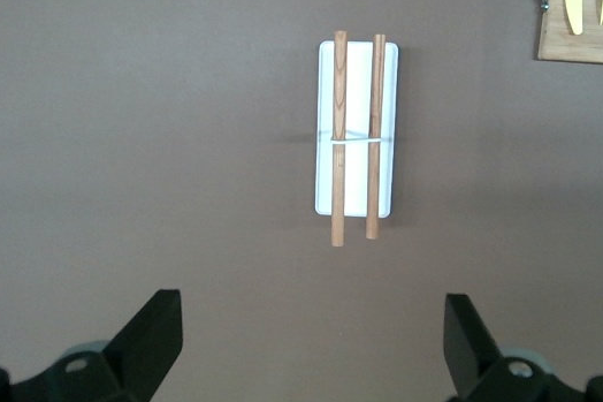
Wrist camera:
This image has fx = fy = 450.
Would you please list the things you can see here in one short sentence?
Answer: I can see a white rectangular tray-like object, wooden sticks joined by a thin white band, black gripper fingers, and part of a wooden board with yellowish pieces on it, all over a plain grey-brown surface.
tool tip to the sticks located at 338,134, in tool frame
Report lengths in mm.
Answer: Right 6 mm; up 50 mm; forward 338 mm
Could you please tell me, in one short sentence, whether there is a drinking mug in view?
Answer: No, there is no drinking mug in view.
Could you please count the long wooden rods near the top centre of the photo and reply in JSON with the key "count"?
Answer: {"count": 2}
